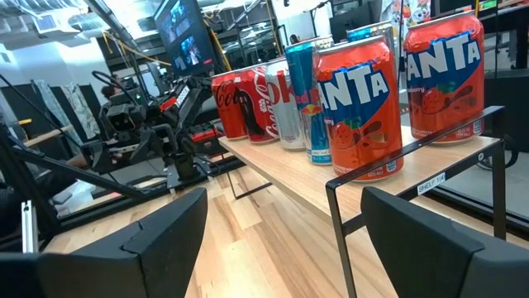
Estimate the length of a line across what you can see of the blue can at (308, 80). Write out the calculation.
True size ≈ 12.8 cm
Opposite edges: (307, 155), (309, 39)
Size in the image = √((309 − 307)² + (155 − 39)²) = 116 px
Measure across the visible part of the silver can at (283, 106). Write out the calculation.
True size ≈ 11.9 cm
Opposite edges: (274, 61), (293, 149)
Size in the image = √((293 − 274)² + (149 − 61)²) = 90 px
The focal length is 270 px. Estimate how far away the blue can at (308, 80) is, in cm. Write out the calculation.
Depth = focal length × true size / size in the image = 270 × 12.8 / 116 = 29.8 cm
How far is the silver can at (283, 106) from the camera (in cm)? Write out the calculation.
Depth = focal length × true size / size in the image = 270 × 11.9 / 90 = 35.7 cm
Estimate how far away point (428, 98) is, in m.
0.262
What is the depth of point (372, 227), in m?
0.098
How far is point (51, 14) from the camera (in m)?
4.157
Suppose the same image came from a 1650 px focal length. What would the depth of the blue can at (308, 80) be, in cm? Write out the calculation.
Depth = focal length × true size / size in the image = 1650 × 12.8 / 116 = 182.1 cm
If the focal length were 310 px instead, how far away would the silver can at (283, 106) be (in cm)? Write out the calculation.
Depth = focal length × true size / size in the image = 310 × 11.9 / 90 = 41.0 cm
